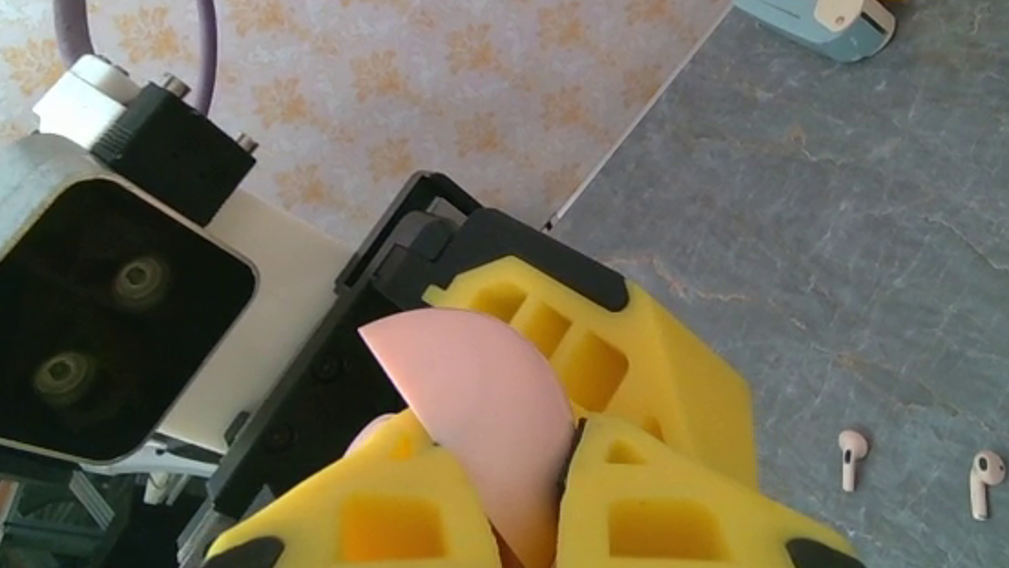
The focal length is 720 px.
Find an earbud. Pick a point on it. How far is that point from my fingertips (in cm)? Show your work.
Where the fingertips would meet: pixel (535, 458), depth ≈ 9.3 cm
Earbud: pixel (989, 470), depth ≈ 34.7 cm
Forward = object depth - fingertip depth = 34.7 - 9.3 = 25.4 cm
Right of the fingertips ≈ 22.4 cm
Down from the fingertips ≈ 10.3 cm
Distance = sqrt(forward^2 + right^2 + down^2) = sqrt(25.4^2 + 22.4^2 + 10.3^2) = 35.4 cm
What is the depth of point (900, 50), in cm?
50.2
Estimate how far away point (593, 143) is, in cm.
79.8
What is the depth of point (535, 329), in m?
0.120
